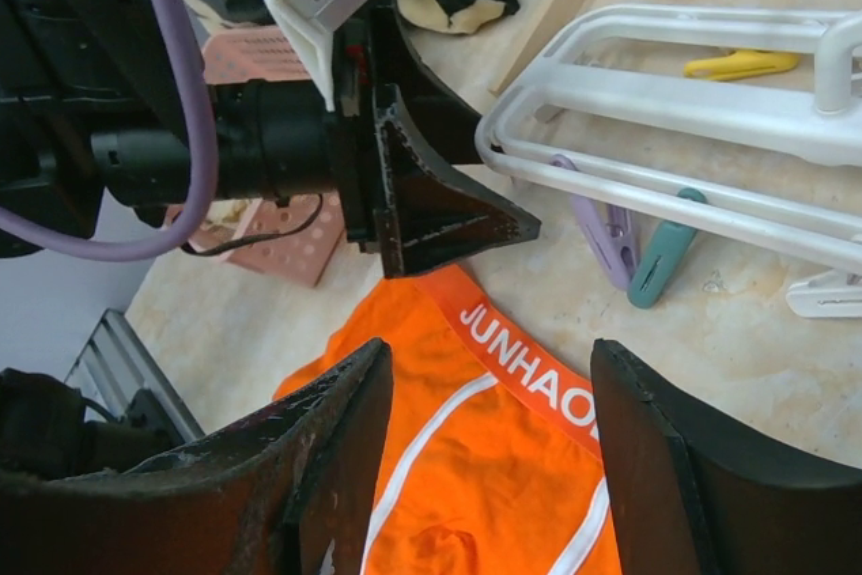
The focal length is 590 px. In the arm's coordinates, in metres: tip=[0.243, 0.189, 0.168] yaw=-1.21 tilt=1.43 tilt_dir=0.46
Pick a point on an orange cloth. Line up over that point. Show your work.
Orange cloth: pixel (491, 503)
Spot straight below the gripper: (698, 461)
Error right in the image ≈ -0.101 m
Error up in the image ≈ -0.011 m
Image right, in the arm's axes = (cos(yaw), sin(yaw)) = (cos(-1.21), sin(-1.21)) = (0.353, -0.936)
Image up, in the arm's axes = (-sin(yaw), cos(yaw)) = (0.936, 0.353)
Move = error right * image right + error up * image up = -0.101 * (0.353, -0.936) + (-0.011) * (0.936, 0.353) = (-0.046, 0.091) m
Target = tip + move = (0.243, 0.189) + (-0.046, 0.091) = (0.197, 0.280) m
Distance to move = sqrt((-0.046)^2 + 0.091^2) = 0.102 m
Lined up before the move (within 0.02 m)? 0.102 >= 0.02, so no
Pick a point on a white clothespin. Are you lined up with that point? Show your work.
White clothespin: pixel (835, 292)
Spot straight below the gripper: (698, 461)
Error right in the image ≈ 0.072 m
Error up in the image ≈ 0.055 m
Image right, in the arm's axes = (cos(yaw), sin(yaw)) = (cos(-1.21), sin(-1.21)) = (0.353, -0.936)
Image up, in the arm's axes = (-sin(yaw), cos(yaw)) = (0.936, 0.353)
Move = error right * image right + error up * image up = 0.072 * (0.353, -0.936) + 0.055 * (0.936, 0.353) = (0.077, -0.048) m
Target = tip + move = (0.243, 0.189) + (0.077, -0.048) = (0.320, 0.141) m
Distance to move = sqrt(0.077^2 + (-0.048)^2) = 0.091 m
Lined up (within 0.02 m)? 0.091 >= 0.02, so no
